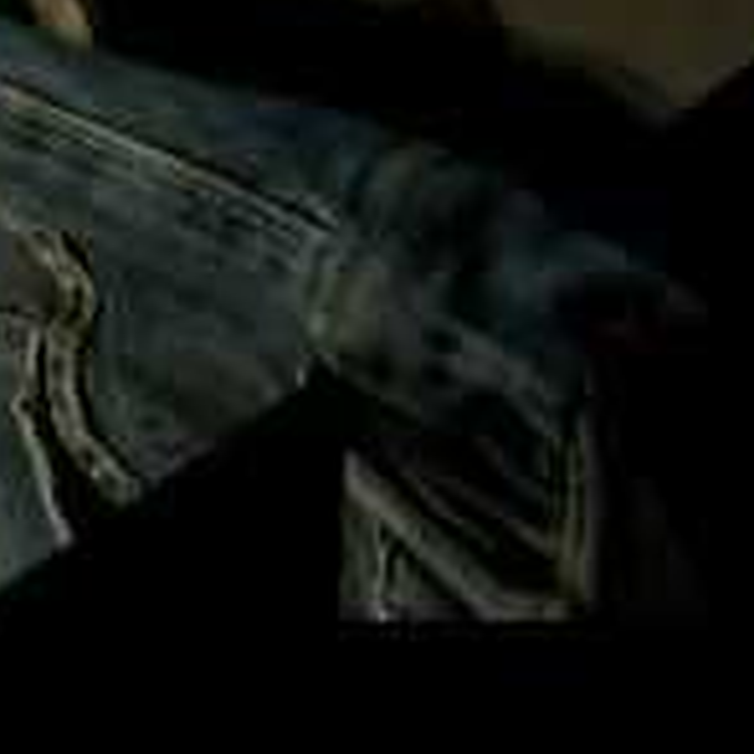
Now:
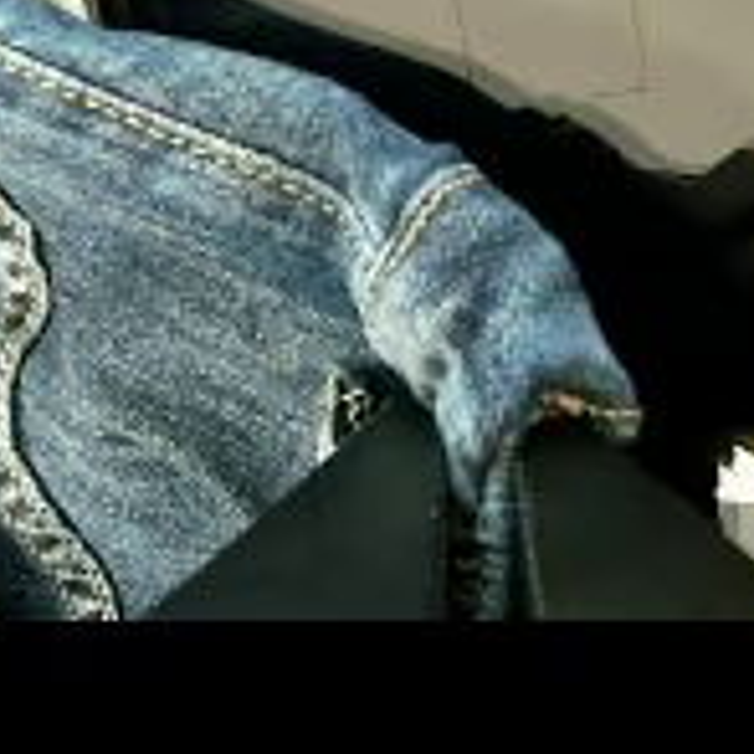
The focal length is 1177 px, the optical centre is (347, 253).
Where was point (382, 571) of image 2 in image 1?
on the gripper
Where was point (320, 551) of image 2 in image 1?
on the gripper
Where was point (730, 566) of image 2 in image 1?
on the gripper
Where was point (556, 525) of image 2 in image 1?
on the gripper
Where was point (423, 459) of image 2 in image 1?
on the gripper
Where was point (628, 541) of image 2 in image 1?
on the gripper
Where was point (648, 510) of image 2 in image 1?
on the gripper
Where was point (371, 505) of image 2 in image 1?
on the gripper
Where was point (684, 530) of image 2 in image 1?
on the gripper
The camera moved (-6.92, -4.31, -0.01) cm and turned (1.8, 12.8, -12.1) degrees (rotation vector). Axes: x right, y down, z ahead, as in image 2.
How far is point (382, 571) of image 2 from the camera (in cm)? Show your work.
Match in image 1: it moves with the camera, so can't triangulate
Depth by eye ~ 10.4 cm
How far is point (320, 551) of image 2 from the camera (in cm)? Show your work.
Match in image 1: it moves with the camera, so can't triangulate
Depth by eye ~ 10.8 cm
